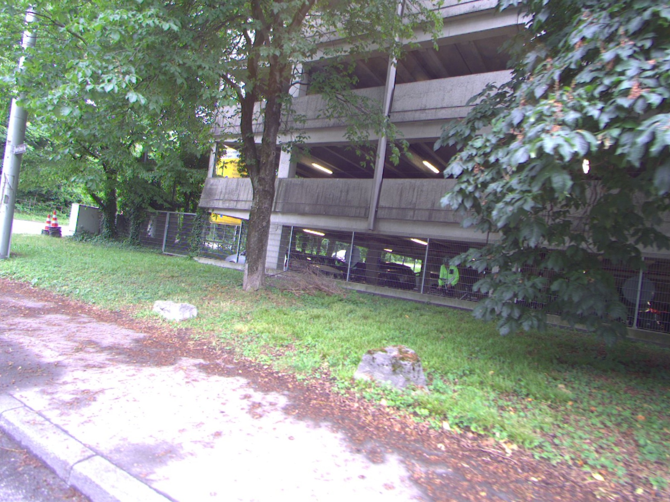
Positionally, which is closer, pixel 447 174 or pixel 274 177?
pixel 447 174

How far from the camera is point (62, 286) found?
815 centimetres

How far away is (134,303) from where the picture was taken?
24.0 ft

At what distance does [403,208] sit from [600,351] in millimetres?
6501

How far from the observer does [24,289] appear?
7.97m

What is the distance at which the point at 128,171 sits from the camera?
14710 mm

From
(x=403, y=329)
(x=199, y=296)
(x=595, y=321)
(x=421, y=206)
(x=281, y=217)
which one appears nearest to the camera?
(x=595, y=321)

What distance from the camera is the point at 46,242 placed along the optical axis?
54.0ft

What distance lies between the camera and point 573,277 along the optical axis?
4.59m

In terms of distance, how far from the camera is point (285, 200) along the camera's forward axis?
48.1 ft

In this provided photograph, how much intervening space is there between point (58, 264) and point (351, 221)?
8.16 metres

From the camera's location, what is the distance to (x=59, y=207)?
39.3 metres

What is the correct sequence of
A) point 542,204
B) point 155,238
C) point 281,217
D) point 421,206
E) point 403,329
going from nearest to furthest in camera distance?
point 542,204 < point 403,329 < point 421,206 < point 281,217 < point 155,238

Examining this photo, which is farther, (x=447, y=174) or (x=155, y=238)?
(x=155, y=238)

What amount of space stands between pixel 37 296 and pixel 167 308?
9.25 ft

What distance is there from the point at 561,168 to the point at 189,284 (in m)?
8.58

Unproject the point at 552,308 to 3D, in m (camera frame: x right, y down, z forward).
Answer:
(2.72, 0.69, 5.08)

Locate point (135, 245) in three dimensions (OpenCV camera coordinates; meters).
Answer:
(-9.22, -0.25, 19.40)

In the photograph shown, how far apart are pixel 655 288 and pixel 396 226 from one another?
647cm

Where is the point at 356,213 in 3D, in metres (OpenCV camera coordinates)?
(0.70, -1.11, 12.97)

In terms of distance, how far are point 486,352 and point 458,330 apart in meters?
1.34

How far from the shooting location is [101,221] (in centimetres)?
2013

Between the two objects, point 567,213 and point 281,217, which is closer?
point 567,213
